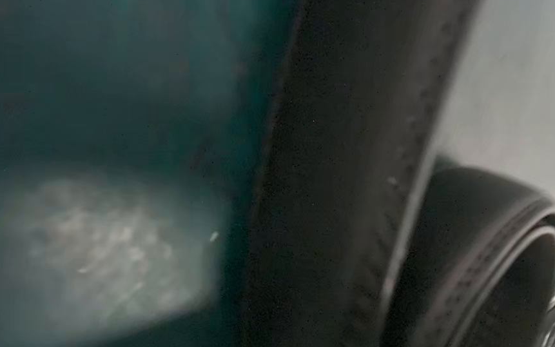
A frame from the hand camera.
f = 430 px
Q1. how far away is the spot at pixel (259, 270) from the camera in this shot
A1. 0.085 m.

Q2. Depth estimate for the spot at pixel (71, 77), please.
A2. 0.060 m.

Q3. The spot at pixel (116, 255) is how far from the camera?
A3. 0.071 m.

